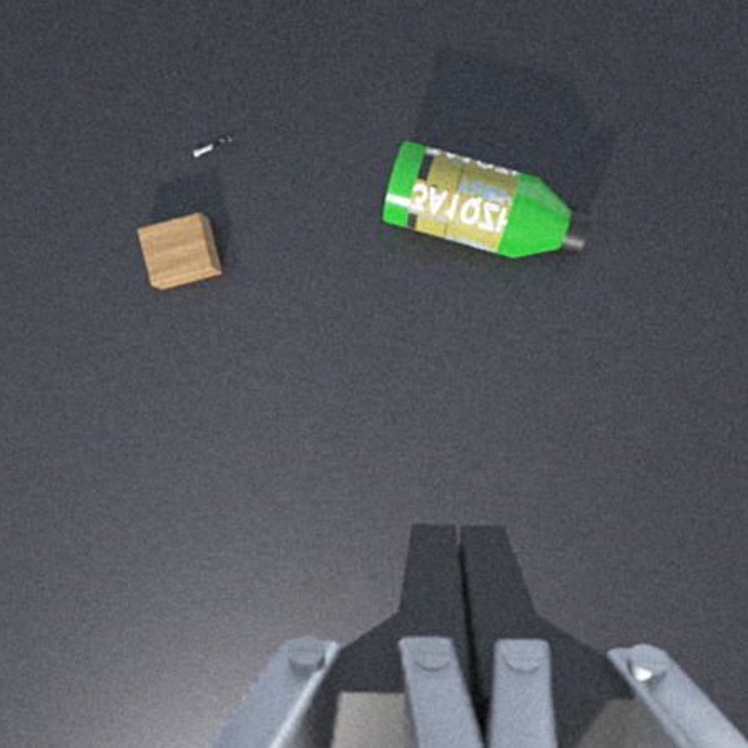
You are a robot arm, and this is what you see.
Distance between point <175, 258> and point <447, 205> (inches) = 7
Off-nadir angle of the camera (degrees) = 4
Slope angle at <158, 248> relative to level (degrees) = 0
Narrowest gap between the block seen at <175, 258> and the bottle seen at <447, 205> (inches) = 5
